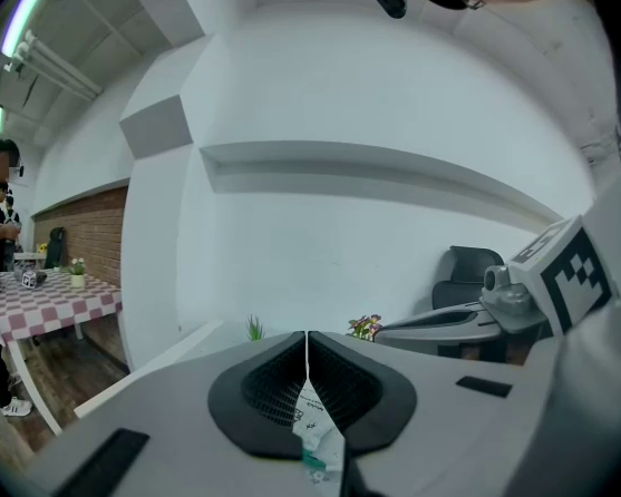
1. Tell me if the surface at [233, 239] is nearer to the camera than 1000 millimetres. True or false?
True.
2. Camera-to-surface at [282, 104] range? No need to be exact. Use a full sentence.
The z-distance from the camera to the surface at [282, 104] is 548 millimetres.
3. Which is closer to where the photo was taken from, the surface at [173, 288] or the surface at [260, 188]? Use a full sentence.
Of the surface at [173, 288] and the surface at [260, 188], the one in front from the camera's view is the surface at [173, 288].
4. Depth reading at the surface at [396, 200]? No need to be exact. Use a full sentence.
The surface at [396, 200] is at a depth of 697 millimetres.
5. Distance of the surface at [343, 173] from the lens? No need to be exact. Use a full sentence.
Along the camera's viewing axis, the surface at [343, 173] is 704 millimetres out.
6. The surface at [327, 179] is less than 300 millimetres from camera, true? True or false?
False.
